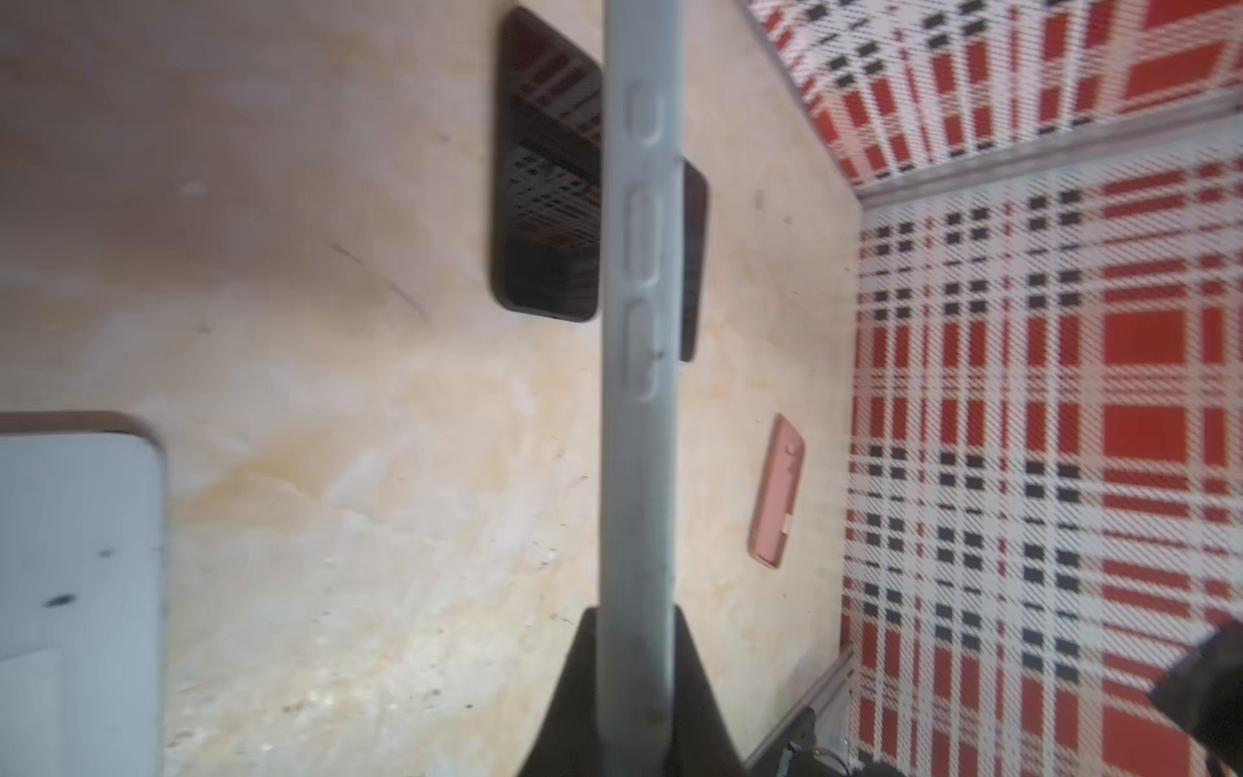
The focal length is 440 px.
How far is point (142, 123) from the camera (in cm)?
13.9
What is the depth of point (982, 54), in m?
0.516
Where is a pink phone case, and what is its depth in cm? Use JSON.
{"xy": [783, 465], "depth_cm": 51.4}
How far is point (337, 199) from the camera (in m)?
0.177
